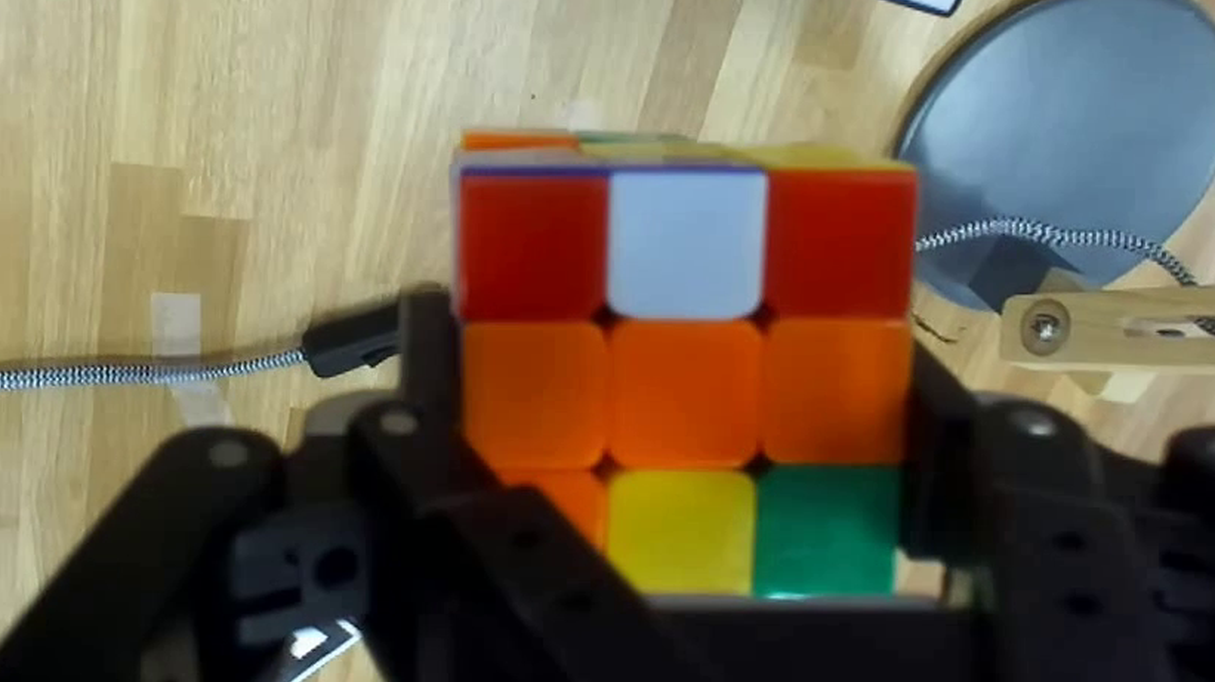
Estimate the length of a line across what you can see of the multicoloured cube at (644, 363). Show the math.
Actual size ≈ 5.7 cm
Edges: (463, 358), (910, 371)
Size in the image = √((910 - 463)² + (371 - 358)²) = 447 px
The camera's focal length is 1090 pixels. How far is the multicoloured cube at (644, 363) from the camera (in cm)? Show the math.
Distance from the camera = focal length · actual size / size in the image = 1090 · 5.7 / 447 = 13.9 cm
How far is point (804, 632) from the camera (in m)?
0.093
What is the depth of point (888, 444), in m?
0.140
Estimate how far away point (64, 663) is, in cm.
8.6
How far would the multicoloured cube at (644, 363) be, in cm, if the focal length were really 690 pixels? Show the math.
Distance from the camera = focal length · actual size / size in the image = 690 · 5.7 / 447 = 8.8 cm
